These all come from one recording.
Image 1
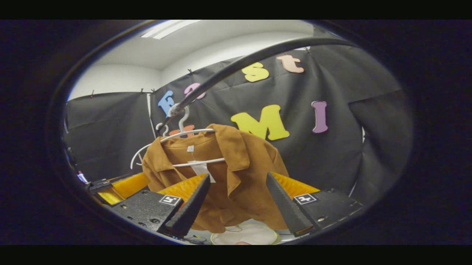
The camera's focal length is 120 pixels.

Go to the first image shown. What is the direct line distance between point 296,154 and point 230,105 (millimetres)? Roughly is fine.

699 mm

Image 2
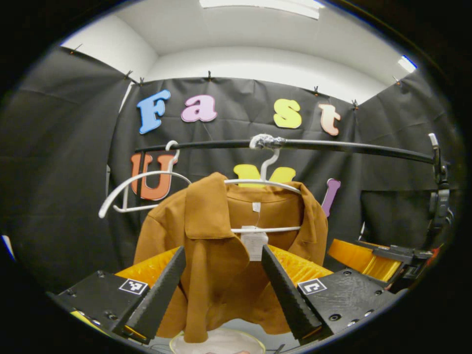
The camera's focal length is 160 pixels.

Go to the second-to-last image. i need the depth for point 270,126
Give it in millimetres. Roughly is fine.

871 mm

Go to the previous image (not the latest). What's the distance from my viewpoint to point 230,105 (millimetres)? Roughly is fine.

984 mm

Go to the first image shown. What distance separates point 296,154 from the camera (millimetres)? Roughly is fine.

822 mm

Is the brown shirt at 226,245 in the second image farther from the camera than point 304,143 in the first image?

No

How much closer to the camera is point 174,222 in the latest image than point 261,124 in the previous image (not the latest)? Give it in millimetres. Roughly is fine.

691 mm

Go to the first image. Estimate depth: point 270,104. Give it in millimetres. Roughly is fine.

853 mm

